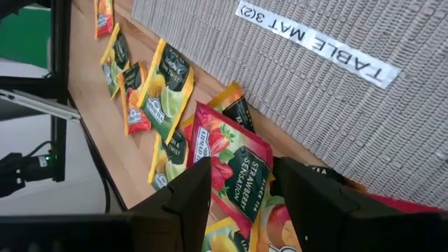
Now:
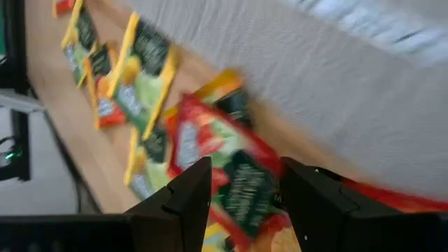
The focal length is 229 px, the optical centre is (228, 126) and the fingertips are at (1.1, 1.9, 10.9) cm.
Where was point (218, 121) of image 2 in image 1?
[226, 124]
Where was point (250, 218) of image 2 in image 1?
[253, 205]
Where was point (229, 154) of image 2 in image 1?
[233, 151]
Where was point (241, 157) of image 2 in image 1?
[243, 153]
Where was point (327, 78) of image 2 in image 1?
[310, 95]
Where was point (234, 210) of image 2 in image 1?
[239, 199]
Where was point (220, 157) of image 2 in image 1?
[226, 154]
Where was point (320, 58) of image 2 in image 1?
[305, 78]
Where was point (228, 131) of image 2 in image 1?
[234, 132]
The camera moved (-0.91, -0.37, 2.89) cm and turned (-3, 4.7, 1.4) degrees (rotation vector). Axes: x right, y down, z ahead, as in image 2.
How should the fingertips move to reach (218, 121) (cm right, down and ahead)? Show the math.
In image 1: (226, 124)
Lens distortion: small
Without the rotation = (226, 124) rotated by (3, -4.7, -1.4) degrees = (207, 112)
Shift in x = 207 - 218 = -11 px
Pixels from centre = 207 - 228 = -21 px
Depth = (focal length · move right - pixels from centre · move ahead) / shift = (229 · (-0.91) - (-21) · 2.89) / (-11) = (-208.39 - (-60.69)) / (-11) = -147.7 / (-11) = 13.4 cm
Right of the camera = (x - centre x) · depth / focal length = (218 - 228) · 13.4 / 229 = -0.6 cm
Down from the camera = (y - centre y) · depth / focal length = (121 - 126) · 13.4 / 229 = -0.3 cm
Offset = (right, down, depth) - fingertips = (-0.6, -0.3, 13.4) - (1.1, 1.9, 10.9) = (-1.7, -2.2, 2.5) cm
Would the fingertips close on that exact spot? no
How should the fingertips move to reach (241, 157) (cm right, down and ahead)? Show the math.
In image 1: (243, 153)
Lens distortion: small
Without the rotation = (243, 153) rotated by (3, -4.7, -1.4) degrees = (225, 141)
Shift in x = 225 - 241 = -16 px
Pixels from centre = 225 - 228 = -3 px
Depth = (focal length · move right - pixels from centre · move ahead) / shift = (229 · (-0.91) - (-3) · 2.89) / (-16) = (-208.39 - (-8.67)) / (-16) = -199.72 / (-16) = 12.5 cm
Right of the camera = (x - centre x) · depth / focal length = (241 - 228) · 12.5 / 229 = 0.7 cm
Down from the camera = (y - centre y) · depth / focal length = (157 - 126) · 12.5 / 229 = 1.7 cm
Offset = (right, down, depth) - fingertips = (0.7, 1.7, 12.5) - (1.1, 1.9, 10.9) = (-0.4, -0.2, 1.6) cm
Would the fingertips close on that exact spot? maybe
